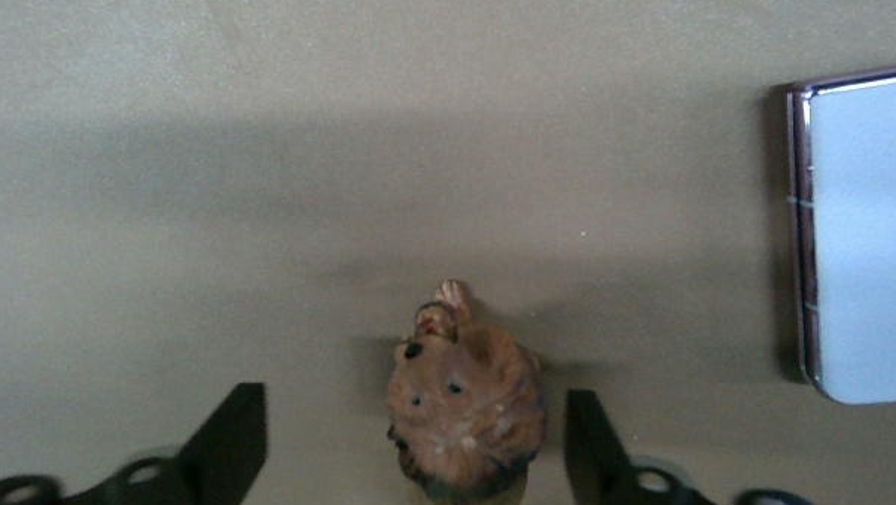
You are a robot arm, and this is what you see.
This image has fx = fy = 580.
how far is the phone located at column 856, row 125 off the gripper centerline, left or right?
About 106 millimetres right.
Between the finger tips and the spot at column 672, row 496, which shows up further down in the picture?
The spot at column 672, row 496 is further down in the picture.
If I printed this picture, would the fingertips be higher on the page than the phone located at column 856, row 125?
No.
